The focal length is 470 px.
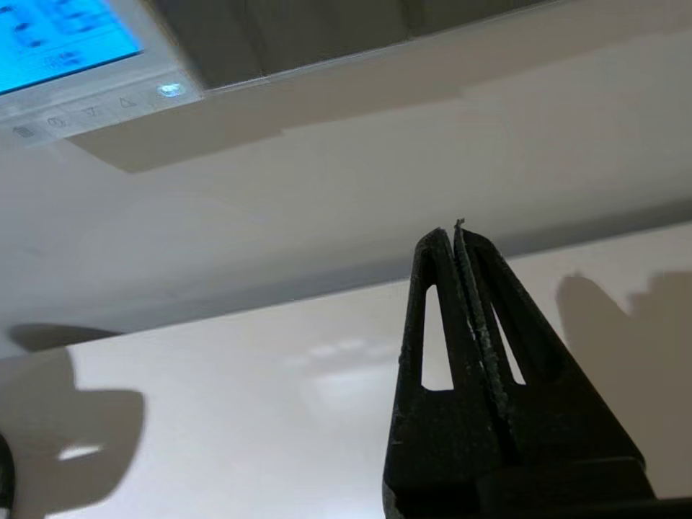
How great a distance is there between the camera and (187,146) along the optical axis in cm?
24.0

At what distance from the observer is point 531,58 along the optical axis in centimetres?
19.9

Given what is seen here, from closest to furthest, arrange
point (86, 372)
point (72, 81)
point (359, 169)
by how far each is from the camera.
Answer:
point (72, 81), point (359, 169), point (86, 372)

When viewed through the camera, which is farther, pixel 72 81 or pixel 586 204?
pixel 586 204

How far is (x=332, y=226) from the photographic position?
1.000 feet

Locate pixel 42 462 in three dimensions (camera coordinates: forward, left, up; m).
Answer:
(0.348, 0.213, -0.143)

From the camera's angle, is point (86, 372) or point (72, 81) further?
point (86, 372)

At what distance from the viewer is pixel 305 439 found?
0.30m

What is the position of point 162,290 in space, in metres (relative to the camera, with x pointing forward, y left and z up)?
(0.370, 0.139, -0.023)

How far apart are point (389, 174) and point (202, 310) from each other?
0.722 ft

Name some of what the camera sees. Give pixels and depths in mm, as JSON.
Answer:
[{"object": "panel", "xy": [34, 43], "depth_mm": 173}]

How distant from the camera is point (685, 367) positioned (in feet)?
0.81

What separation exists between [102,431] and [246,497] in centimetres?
12.4

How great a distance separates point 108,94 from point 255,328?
195mm

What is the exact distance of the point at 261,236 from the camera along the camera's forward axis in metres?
0.31

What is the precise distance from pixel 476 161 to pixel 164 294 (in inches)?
10.11

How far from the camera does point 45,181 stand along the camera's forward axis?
258 mm

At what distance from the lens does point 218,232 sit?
0.31 metres
